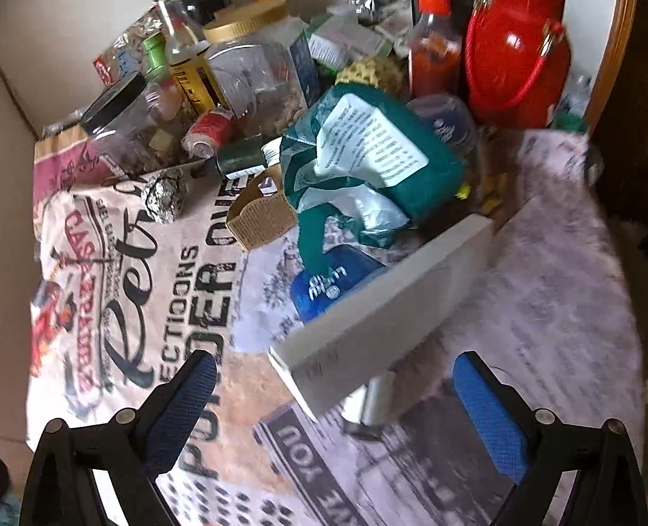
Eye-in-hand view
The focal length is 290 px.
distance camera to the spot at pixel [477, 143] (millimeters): 227
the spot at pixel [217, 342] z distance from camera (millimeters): 248
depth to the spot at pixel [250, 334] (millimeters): 244
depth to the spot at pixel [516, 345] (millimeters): 183
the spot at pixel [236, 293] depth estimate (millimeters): 265
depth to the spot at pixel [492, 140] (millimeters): 221
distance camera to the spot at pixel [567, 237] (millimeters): 180
